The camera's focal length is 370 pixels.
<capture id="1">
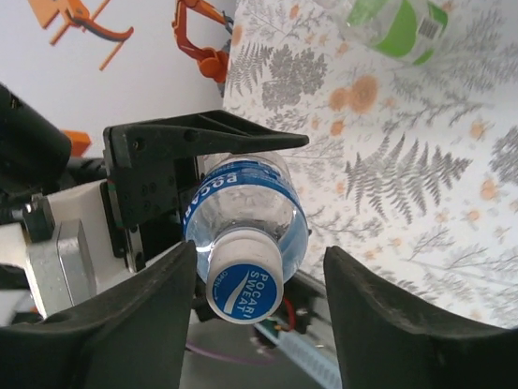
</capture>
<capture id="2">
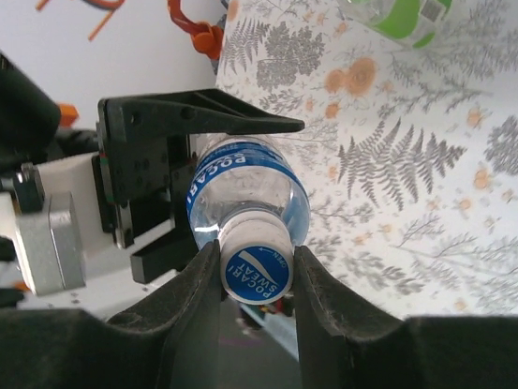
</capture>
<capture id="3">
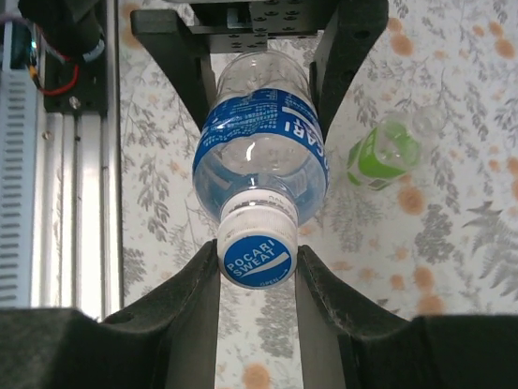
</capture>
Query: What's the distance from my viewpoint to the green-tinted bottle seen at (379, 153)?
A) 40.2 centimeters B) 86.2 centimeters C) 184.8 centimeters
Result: A
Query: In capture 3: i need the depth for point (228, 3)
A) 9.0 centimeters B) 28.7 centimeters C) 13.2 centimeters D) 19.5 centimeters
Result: D
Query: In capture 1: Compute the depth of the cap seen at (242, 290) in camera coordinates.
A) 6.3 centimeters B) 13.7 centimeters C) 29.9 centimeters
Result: B
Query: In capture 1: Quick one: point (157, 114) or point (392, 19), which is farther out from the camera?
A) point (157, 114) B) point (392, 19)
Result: A
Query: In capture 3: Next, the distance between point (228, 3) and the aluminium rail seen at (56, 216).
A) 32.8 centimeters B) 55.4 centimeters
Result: A
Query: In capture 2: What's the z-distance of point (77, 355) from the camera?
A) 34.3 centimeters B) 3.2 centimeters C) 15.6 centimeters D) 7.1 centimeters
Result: B
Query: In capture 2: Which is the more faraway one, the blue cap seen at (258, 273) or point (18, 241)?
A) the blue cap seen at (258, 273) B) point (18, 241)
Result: B
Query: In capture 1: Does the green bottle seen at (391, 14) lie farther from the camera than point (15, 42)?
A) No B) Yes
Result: A
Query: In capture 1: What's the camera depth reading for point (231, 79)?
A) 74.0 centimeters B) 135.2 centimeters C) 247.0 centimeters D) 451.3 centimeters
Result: A
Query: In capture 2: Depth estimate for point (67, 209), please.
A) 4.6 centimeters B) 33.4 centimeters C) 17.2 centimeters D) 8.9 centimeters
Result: C
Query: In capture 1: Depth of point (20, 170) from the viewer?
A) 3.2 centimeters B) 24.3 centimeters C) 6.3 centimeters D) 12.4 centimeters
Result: B
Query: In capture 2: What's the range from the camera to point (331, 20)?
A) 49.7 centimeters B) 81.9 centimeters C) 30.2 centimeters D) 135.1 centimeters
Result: A
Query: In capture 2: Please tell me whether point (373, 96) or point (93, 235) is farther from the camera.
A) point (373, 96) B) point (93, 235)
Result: A
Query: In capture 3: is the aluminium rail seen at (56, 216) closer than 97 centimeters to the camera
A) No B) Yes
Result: B
